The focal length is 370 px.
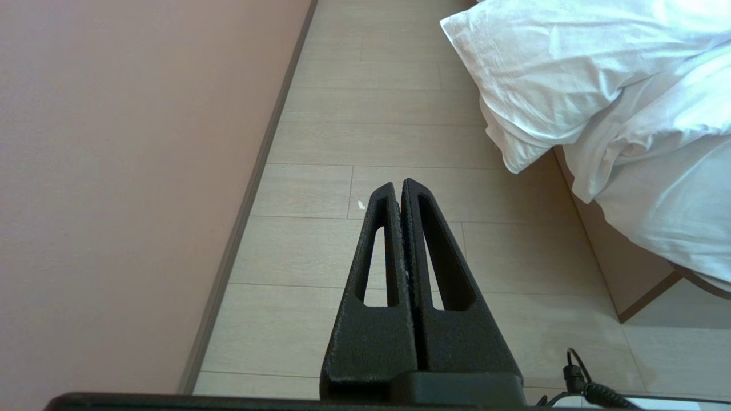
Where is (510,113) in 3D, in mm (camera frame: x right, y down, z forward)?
(219, -147, 560)

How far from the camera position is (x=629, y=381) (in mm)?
710

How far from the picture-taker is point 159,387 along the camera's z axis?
0.633 meters

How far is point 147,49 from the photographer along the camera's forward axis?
0.571m

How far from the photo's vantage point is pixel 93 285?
1.575 feet

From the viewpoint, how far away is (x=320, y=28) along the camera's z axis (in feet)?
5.367

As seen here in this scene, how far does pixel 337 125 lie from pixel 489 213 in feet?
1.820

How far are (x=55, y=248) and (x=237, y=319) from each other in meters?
0.442

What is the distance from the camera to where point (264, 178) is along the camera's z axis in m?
1.061

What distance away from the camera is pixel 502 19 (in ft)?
1.928

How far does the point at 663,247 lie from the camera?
506 millimetres

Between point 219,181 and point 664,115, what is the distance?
2.556 feet

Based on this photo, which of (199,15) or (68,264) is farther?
(199,15)

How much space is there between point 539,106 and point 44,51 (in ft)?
1.994

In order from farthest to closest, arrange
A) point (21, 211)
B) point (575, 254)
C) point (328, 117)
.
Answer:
point (328, 117), point (575, 254), point (21, 211)

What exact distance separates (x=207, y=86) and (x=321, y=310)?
1.733 feet

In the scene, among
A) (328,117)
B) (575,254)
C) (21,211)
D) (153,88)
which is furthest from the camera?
(328,117)

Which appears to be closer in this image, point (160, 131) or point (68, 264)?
point (68, 264)

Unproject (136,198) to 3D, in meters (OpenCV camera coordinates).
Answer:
(-0.344, -0.019, 0.556)

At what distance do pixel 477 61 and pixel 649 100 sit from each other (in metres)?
0.265

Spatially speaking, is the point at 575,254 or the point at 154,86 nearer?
the point at 154,86

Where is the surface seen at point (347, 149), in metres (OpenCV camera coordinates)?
(-0.055, -0.186, 1.135)

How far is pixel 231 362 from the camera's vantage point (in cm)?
75.5
